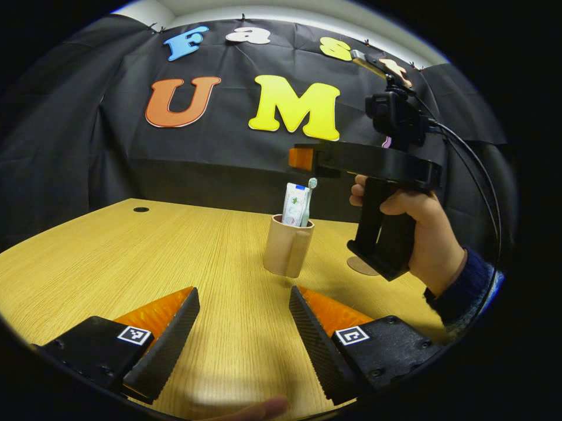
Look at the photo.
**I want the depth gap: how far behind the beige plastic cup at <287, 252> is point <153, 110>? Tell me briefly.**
Point <153, 110> is farther by 21.2 centimetres.

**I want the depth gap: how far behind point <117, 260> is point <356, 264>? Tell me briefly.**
Point <356, 264> is farther by 17.9 centimetres.

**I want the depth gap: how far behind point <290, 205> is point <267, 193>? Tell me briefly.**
Point <267, 193> is farther by 33.7 centimetres.

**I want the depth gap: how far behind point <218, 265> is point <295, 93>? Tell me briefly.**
Point <295, 93> is farther by 30.1 centimetres.

